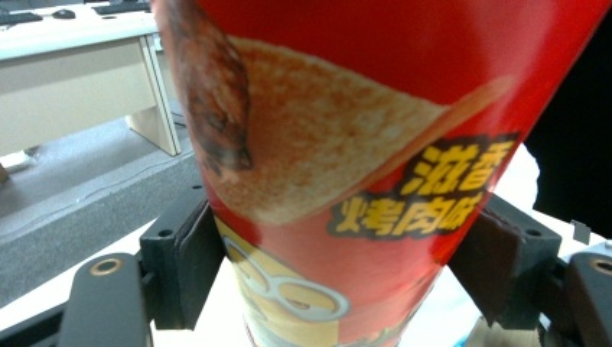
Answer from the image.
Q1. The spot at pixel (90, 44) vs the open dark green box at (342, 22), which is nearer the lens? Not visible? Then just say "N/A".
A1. N/A

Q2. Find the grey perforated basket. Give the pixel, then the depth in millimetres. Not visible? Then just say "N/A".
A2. N/A

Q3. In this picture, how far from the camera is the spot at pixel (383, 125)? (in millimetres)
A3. 40 mm

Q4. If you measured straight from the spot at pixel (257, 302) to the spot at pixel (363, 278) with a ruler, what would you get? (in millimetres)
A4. 30 mm

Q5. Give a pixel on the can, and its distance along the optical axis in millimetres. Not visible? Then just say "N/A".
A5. (361, 145), 42 mm

